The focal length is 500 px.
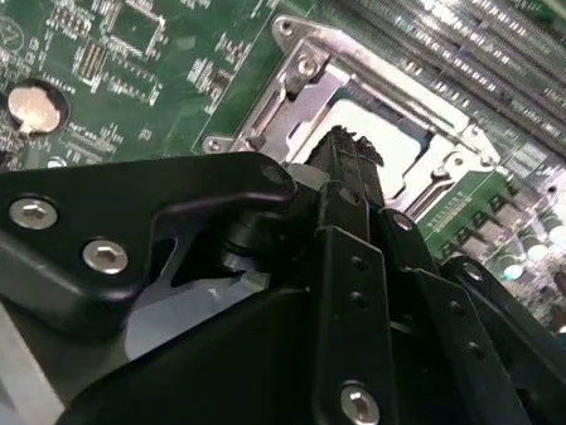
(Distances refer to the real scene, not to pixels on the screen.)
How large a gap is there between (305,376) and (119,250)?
0.106 ft

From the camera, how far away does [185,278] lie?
106mm

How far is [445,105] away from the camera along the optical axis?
18.1 centimetres

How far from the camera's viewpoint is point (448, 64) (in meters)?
0.171

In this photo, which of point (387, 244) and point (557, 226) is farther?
point (557, 226)

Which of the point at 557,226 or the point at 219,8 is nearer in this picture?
the point at 219,8

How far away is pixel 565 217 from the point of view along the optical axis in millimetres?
206

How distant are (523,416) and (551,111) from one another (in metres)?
0.139

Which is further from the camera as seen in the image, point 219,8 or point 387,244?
point 219,8

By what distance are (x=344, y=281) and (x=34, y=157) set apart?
177 millimetres

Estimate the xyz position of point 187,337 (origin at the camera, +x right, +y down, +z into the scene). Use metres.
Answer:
(-0.013, 0.018, 0.072)

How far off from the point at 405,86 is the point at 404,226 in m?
0.076

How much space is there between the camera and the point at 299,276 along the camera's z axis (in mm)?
97

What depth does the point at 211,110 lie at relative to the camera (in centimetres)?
19.4

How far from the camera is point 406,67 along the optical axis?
0.174 meters

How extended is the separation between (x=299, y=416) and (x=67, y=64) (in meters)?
0.171

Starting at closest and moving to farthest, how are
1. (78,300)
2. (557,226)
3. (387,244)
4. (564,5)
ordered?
(78,300) < (387,244) < (564,5) < (557,226)

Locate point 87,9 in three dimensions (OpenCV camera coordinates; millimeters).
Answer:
(-69, -72, 176)

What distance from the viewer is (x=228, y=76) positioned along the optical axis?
18.4 centimetres

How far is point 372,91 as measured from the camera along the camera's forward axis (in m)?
0.178

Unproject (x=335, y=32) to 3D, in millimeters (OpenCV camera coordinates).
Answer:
(18, -62, 170)

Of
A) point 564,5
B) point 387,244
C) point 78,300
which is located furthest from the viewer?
point 564,5

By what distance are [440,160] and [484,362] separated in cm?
12.2
